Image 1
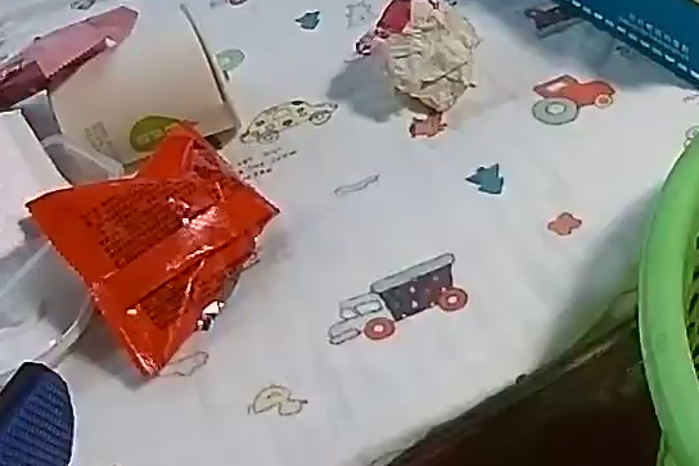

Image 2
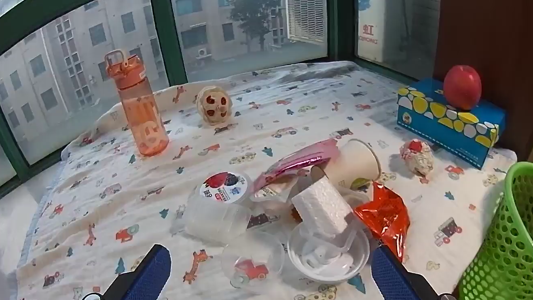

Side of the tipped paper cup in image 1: left.
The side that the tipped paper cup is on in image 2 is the right.
